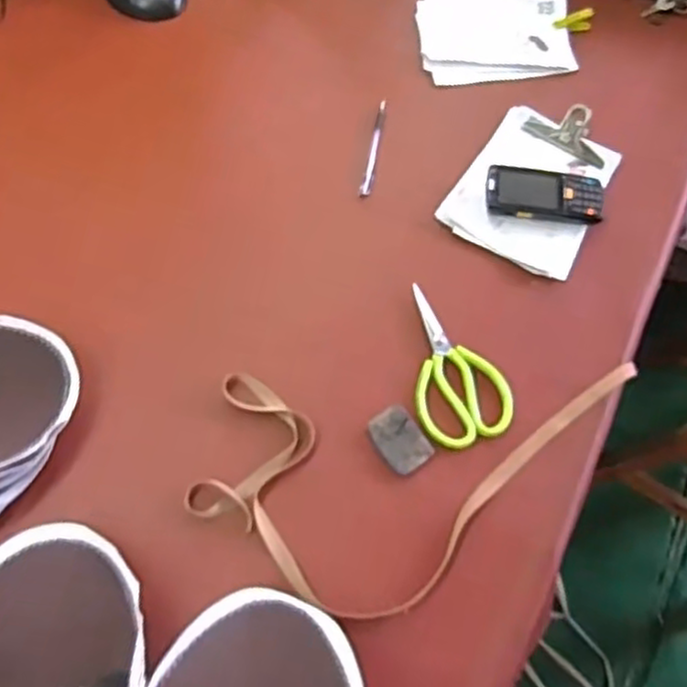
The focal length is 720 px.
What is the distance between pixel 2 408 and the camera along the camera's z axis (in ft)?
2.38

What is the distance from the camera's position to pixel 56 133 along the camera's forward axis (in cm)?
87.5

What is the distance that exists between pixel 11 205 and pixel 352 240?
407 mm

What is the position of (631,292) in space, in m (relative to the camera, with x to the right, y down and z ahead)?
(0.347, -0.065, 0.860)

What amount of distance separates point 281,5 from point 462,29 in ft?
0.92

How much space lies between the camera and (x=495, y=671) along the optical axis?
0.71 m

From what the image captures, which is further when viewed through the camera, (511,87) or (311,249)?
(511,87)

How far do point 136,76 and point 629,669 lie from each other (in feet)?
4.52

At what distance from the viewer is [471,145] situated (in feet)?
3.06

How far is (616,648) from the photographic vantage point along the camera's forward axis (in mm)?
1481

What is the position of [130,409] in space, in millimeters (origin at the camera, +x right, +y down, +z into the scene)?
(-231, 68, 790)

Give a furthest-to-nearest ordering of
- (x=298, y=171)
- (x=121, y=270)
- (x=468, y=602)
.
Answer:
(x=298, y=171)
(x=121, y=270)
(x=468, y=602)

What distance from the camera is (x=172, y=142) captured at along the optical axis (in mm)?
902

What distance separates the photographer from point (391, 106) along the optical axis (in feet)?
3.14

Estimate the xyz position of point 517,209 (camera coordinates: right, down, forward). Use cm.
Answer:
(21.8, -17.0, 87.9)

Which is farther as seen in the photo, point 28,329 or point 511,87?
point 511,87

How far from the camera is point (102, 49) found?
0.97 meters

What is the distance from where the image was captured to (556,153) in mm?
920

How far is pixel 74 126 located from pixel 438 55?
51.6 cm

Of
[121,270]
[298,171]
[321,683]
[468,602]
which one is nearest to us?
[321,683]

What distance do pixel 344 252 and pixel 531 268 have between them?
0.23m

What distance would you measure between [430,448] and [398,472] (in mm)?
44
